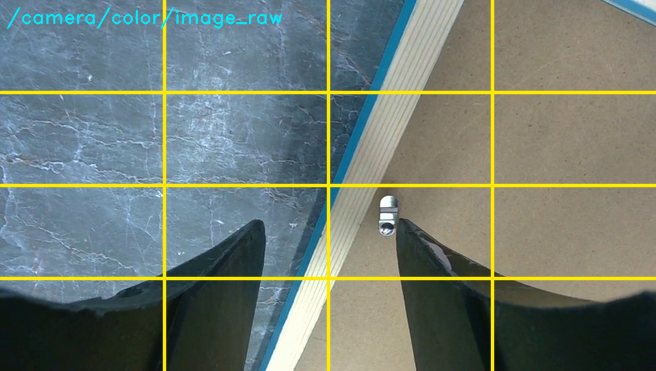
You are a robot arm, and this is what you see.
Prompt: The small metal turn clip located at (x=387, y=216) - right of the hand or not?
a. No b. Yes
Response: b

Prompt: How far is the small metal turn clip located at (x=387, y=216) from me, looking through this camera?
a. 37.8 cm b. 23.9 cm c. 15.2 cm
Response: c

